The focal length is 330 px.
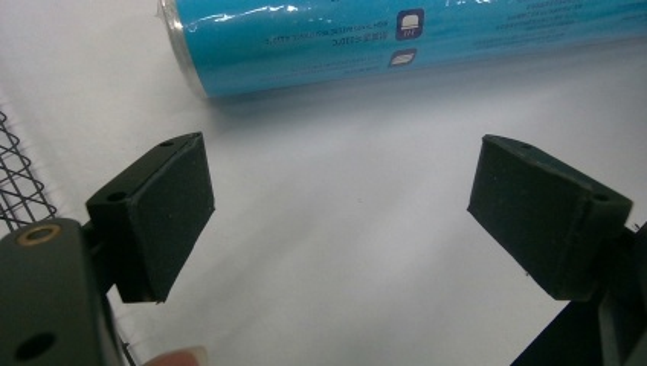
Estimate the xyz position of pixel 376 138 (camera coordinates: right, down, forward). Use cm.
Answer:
(2.7, -2.4, 17.3)

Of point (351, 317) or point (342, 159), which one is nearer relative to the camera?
point (351, 317)

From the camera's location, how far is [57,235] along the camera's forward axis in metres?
0.063

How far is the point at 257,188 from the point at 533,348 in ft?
0.481

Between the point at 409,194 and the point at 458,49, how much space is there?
73 mm

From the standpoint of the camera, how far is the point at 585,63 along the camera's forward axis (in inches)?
8.14

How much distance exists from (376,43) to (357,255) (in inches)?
3.73

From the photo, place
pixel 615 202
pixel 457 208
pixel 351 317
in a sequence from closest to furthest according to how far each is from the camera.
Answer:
1. pixel 615 202
2. pixel 351 317
3. pixel 457 208

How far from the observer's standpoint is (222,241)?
0.148m

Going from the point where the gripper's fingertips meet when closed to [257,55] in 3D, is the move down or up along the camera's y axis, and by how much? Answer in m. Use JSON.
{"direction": "up", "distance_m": 0.048}

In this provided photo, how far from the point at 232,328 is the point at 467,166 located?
138 millimetres

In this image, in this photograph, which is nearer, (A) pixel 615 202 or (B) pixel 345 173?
(A) pixel 615 202

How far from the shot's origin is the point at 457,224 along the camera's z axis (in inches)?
6.43

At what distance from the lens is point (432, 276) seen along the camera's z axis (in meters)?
0.154

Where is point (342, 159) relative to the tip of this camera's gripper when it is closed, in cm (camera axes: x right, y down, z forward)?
(0.5, -0.7, 5.9)

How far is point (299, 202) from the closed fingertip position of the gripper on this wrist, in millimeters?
54

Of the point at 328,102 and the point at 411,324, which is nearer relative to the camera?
the point at 411,324

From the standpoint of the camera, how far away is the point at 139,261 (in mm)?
69

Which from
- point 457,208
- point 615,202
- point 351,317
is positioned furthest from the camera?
point 457,208

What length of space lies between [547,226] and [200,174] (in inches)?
3.48

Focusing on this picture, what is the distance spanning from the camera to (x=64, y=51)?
0.550ft

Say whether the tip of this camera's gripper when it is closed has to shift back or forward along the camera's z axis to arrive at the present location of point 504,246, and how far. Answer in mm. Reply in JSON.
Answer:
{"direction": "back", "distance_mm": 20}

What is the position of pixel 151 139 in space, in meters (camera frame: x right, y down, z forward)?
(-0.083, -0.021, 0.159)

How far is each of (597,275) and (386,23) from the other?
4.50 inches

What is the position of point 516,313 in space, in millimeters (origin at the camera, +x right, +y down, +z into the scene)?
(90, 61, 153)

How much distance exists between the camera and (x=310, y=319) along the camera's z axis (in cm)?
14.2

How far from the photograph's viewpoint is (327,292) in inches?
5.76
